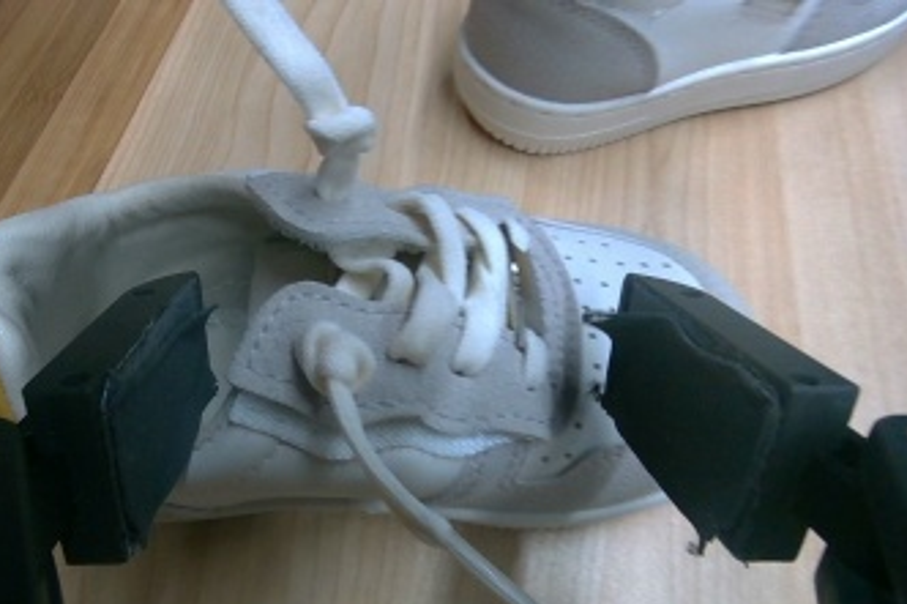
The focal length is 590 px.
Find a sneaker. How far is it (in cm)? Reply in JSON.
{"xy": [408, 353], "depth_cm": 10.1}
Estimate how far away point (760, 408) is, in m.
0.073
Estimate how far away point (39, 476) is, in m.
0.072
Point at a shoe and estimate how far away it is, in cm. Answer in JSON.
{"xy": [577, 72], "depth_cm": 17.1}
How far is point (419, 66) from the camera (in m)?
0.214
